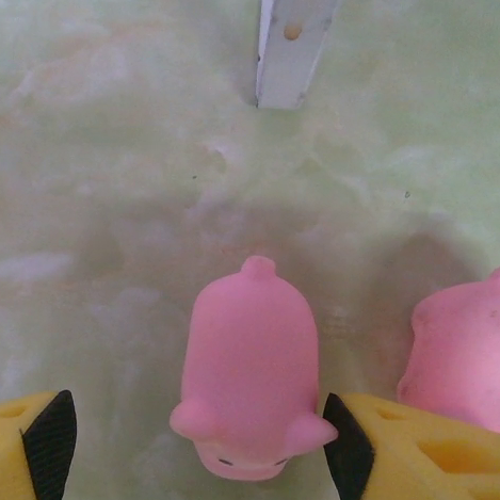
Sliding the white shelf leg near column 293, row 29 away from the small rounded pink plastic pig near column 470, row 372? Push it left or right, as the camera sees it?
Left
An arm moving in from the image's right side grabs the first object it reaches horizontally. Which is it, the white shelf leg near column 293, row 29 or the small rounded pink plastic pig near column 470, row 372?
The small rounded pink plastic pig
